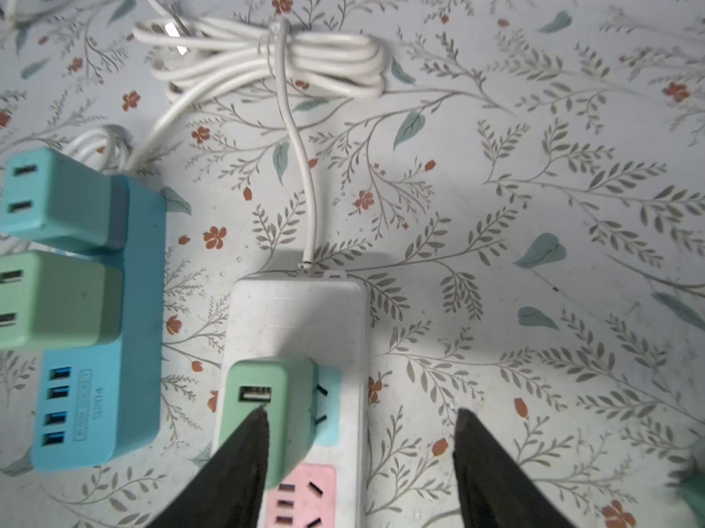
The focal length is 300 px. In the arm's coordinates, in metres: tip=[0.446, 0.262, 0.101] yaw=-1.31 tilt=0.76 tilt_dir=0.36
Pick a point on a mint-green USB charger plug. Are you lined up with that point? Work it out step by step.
Mint-green USB charger plug: pixel (275, 382)
Going straight down, the gripper lands at: (371, 393)
Error right in the picture ~ -0.031 m
Error up in the picture ~ 0.010 m
Picture right, in the arm's axes = (cos(yaw), sin(yaw)) = (cos(-1.31), sin(-1.31)) = (0.258, -0.966)
Picture up, in the arm's axes = (-sin(yaw), cos(yaw)) = (0.966, 0.258)
Move = error right * picture right + error up * picture up = -0.031 * (0.258, -0.966) + 0.010 * (0.966, 0.258) = (0.002, 0.033) m
Goal = tip + move = (0.446, 0.262) + (0.002, 0.033) = (0.448, 0.295) m
Distance to move = sqrt(0.002**2 + 0.033**2) = 0.033 m
Lined up (within 0.02 m)? 0.033 >= 0.02, so no
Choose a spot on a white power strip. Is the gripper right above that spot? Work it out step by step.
White power strip: pixel (304, 314)
Going straight down, the gripper lands at: (371, 393)
Error right in the picture ~ -0.034 m
Error up in the picture ~ 0.039 m
Picture right, in the arm's axes = (cos(yaw), sin(yaw)) = (cos(-1.31), sin(-1.31)) = (0.258, -0.966)
Picture up, in the arm's axes = (-sin(yaw), cos(yaw)) = (0.966, 0.258)
Move = error right * picture right + error up * picture up = -0.034 * (0.258, -0.966) + 0.039 * (0.966, 0.258) = (0.029, 0.043) m
Goal = tip + move = (0.446, 0.262) + (0.029, 0.043) = (0.475, 0.305) m
Distance to move = sqrt(0.029**2 + 0.043**2) = 0.052 m
Lined up (within 0.02 m)? 0.052 >= 0.02, so no
